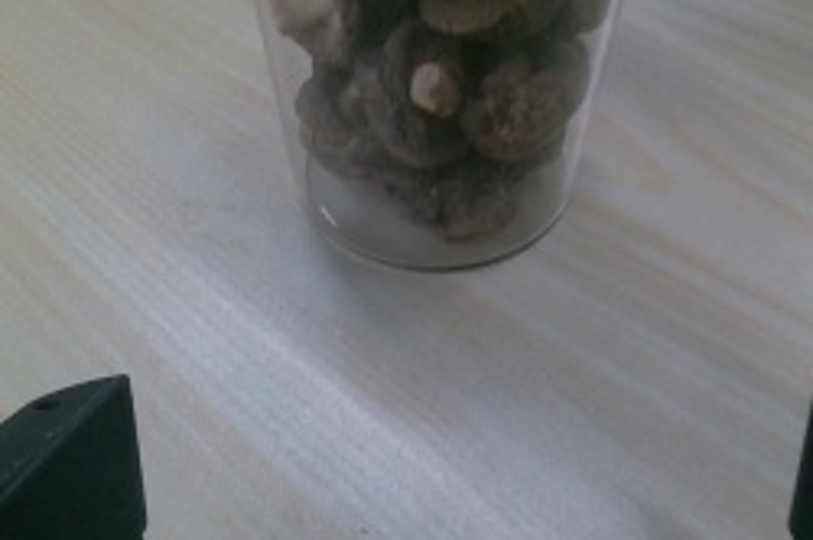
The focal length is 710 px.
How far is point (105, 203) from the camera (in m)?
0.161
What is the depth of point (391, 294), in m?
0.147
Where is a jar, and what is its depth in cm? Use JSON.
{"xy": [440, 60], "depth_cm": 10.9}
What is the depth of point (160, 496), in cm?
12.7
